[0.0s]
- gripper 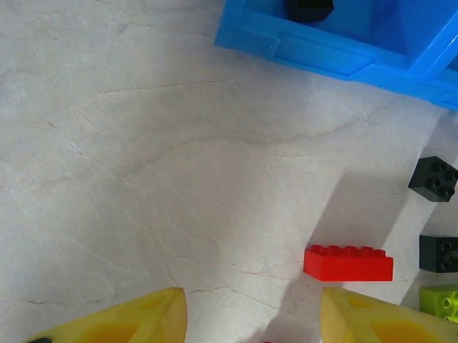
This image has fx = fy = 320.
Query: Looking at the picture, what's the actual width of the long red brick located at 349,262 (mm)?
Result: Roughly 28 mm.
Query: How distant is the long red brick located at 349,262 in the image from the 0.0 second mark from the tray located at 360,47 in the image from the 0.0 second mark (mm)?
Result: Just about 159 mm.
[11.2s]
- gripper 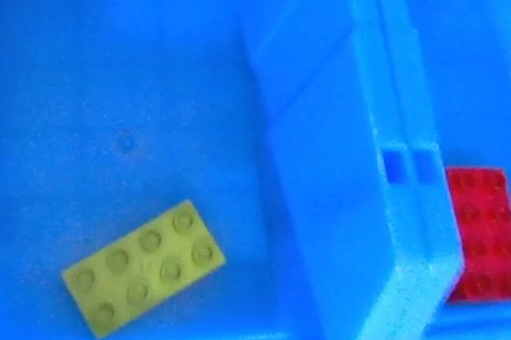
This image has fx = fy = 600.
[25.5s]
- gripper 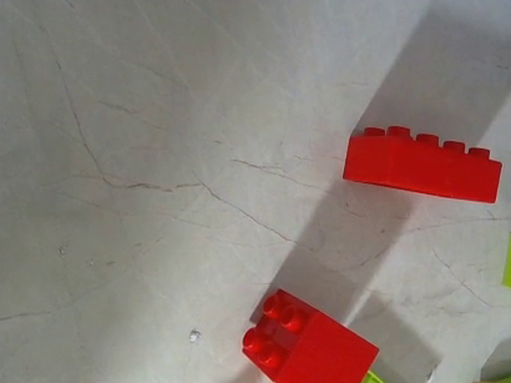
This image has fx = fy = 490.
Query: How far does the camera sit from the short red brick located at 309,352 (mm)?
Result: 186 mm, roughly.
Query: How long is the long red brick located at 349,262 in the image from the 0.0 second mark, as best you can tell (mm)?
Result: It comes to about 70 mm.
